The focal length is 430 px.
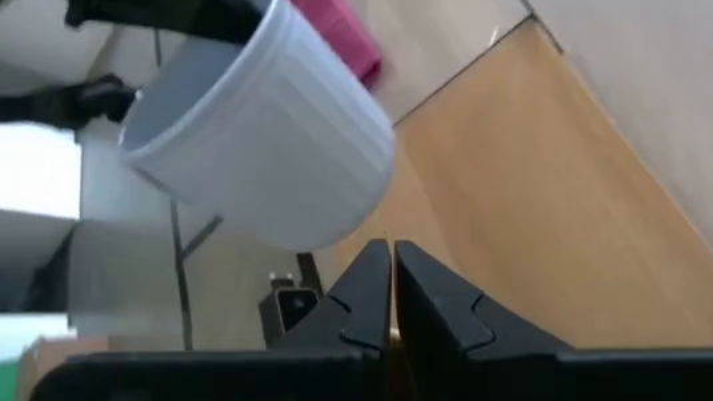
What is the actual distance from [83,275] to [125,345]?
94.7 cm

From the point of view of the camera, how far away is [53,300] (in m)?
3.394

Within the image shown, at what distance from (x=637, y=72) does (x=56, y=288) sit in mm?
4101

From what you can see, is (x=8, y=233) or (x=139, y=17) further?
(x=8, y=233)

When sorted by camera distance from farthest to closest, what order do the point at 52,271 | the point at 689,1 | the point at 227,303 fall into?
the point at 52,271, the point at 227,303, the point at 689,1

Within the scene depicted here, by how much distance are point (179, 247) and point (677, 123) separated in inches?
91.36

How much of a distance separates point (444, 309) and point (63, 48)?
14.495 ft

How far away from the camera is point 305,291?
36.8 cm

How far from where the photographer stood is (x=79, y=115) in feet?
1.994

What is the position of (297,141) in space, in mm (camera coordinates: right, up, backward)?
(-20, 20, -148)

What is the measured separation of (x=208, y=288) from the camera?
2.006 meters

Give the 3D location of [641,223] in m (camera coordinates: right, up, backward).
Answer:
(0.131, -0.010, -0.196)

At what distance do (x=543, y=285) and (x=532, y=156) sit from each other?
70 mm

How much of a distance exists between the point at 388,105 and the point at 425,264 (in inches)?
11.82

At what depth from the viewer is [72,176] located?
3456mm

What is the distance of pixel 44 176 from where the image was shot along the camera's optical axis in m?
3.305

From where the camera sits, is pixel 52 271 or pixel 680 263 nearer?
pixel 680 263

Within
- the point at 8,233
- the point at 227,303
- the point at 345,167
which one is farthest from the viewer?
the point at 8,233

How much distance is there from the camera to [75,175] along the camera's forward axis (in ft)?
11.366

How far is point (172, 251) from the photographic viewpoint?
229.4 centimetres

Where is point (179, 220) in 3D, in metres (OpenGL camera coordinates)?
(-0.939, -0.104, -2.309)

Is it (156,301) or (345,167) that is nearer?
(345,167)

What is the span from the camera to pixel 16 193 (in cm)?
311.2
